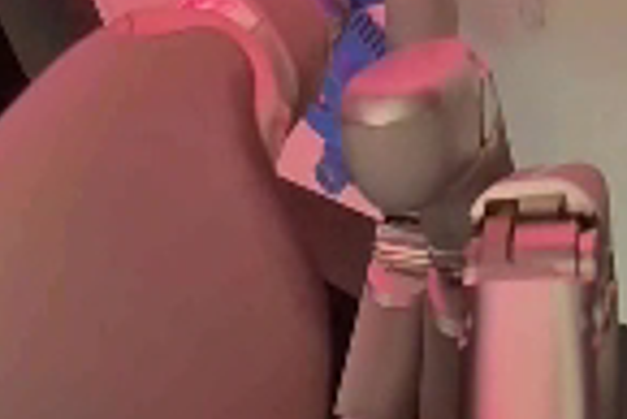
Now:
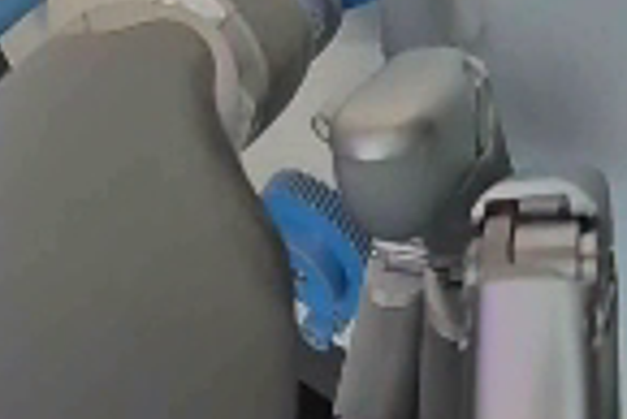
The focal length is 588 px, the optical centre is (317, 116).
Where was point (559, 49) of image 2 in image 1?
out of view
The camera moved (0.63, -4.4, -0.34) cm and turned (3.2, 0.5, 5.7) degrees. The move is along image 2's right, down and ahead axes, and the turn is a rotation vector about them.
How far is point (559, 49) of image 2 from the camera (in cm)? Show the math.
Match in image 1: out of view, so can't triangulate
Depth ≈ 13.3 cm
